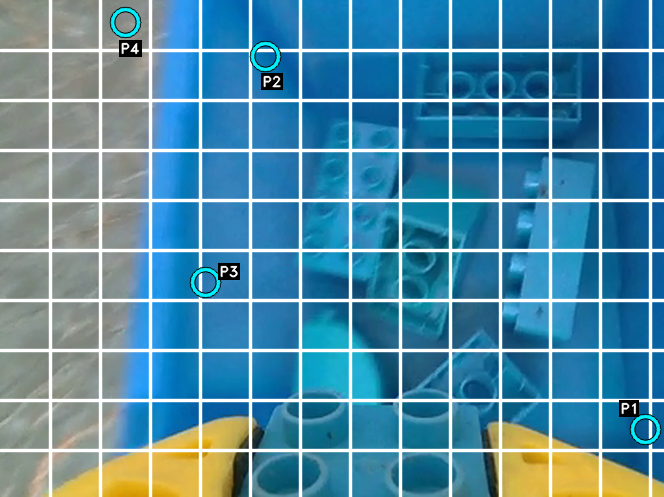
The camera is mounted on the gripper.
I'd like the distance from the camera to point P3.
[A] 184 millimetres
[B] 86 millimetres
A
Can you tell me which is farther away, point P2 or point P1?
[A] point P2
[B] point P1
A
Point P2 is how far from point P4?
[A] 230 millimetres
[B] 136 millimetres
B
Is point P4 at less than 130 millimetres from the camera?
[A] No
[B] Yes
A
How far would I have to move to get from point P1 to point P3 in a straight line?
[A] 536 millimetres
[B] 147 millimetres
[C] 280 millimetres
B
